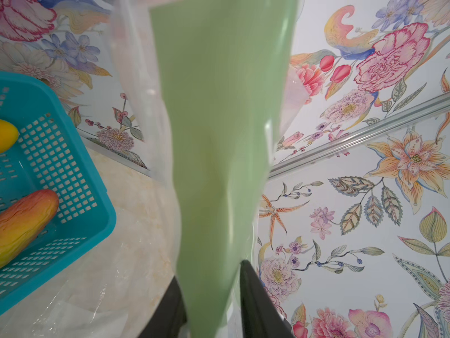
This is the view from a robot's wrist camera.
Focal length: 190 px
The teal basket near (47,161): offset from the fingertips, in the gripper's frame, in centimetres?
left by 28.9 centimetres, down by 5.3 centimetres and forward by 22.9 centimetres
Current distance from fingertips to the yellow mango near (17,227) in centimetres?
31.5 centimetres
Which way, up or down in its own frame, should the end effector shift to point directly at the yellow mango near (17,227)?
down
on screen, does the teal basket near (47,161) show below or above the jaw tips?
above
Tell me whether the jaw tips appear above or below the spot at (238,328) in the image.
above
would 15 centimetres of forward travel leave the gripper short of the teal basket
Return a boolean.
true
